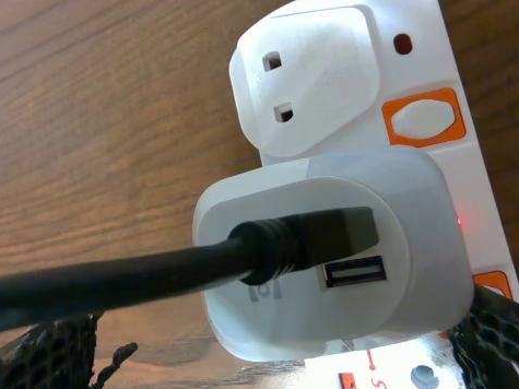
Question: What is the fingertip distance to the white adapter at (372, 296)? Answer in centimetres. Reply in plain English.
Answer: The white adapter at (372, 296) sits 3.3 cm from the gripper's fingertips.

